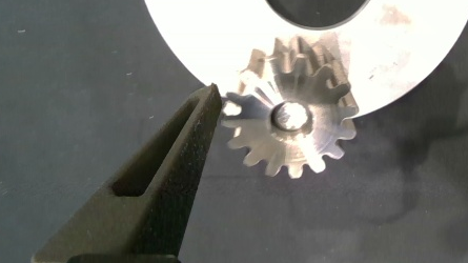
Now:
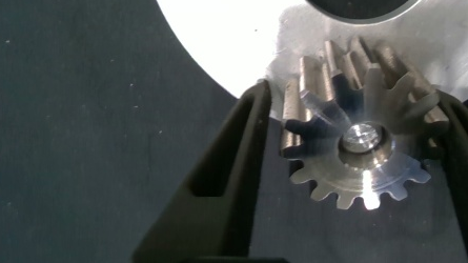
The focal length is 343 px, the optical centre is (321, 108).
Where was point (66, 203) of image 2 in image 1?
[57, 183]
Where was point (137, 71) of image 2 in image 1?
[135, 61]
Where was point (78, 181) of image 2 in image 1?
[70, 161]
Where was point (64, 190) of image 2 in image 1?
[56, 170]
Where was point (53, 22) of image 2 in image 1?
[65, 16]
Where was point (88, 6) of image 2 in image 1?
[98, 5]
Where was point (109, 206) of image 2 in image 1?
[98, 186]
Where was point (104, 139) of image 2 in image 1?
[99, 122]
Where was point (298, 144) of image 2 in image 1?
moved
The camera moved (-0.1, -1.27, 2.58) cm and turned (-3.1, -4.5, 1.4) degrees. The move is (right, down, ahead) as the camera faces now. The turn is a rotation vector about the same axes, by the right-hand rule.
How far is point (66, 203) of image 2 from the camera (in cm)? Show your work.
Match in image 1: (57, 183)
Lens distortion: small
Without the rotation = (57, 183) rotated by (3.1, 4.5, -1.4) degrees = (101, 166)
Shift in y = 166 - 203 = -37 px
Pixels from centre = 166 - 108 = 58 px
Depth = (focal length * move down - pixels from centre * move ahead) / shift = (343 * (-1.27) - 58 * 2.58) / (-37) = (-435.61 - 149.64) / (-37) = -585.25 / (-37) = 15.8 cm
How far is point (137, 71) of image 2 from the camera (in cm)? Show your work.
Match in image 1: (135, 61)
Lens distortion: small
Without the rotation = (135, 61) rotated by (3.1, 4.5, -1.4) degrees = (166, 48)
Shift in x = 166 - 137 = 29 px
Pixels from centre = 166 - 321 = -155 px
Depth = (focal length * move right - pixels from centre * move ahead) / shift = (343 * (-0.1) - (-155) * 2.58) / 29 = (-34.3 - (-399.9)) / 29 = 365.6 / 29 = 12.6 cm
